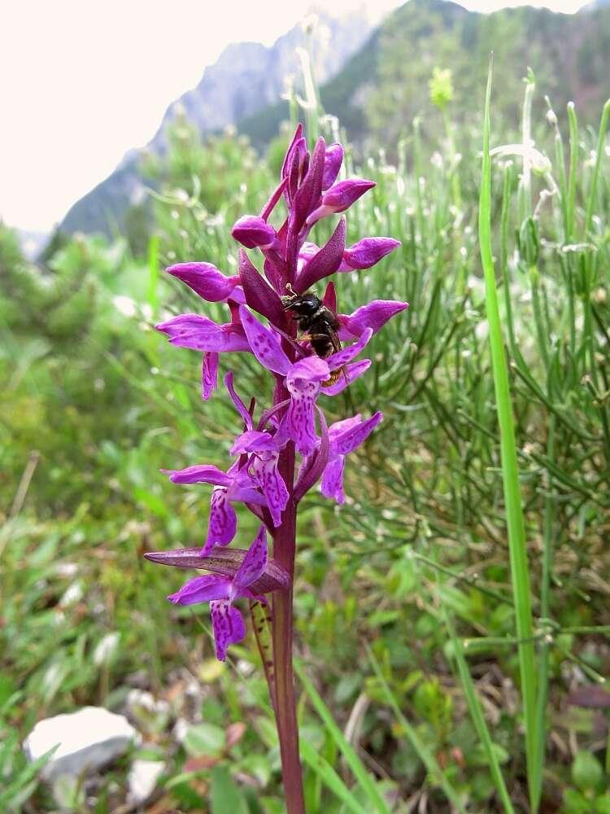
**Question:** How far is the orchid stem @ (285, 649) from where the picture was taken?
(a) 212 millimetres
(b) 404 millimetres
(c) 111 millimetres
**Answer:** (a)

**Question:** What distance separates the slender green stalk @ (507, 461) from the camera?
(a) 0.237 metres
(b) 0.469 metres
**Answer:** (a)

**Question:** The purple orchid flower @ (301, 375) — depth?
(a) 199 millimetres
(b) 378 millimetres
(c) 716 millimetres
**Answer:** (a)

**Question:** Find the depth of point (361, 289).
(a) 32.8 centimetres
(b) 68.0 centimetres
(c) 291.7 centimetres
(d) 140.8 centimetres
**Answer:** (a)

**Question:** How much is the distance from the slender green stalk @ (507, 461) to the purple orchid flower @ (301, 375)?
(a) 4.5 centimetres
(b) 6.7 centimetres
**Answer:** (b)

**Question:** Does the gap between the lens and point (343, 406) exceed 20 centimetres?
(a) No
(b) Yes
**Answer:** (b)

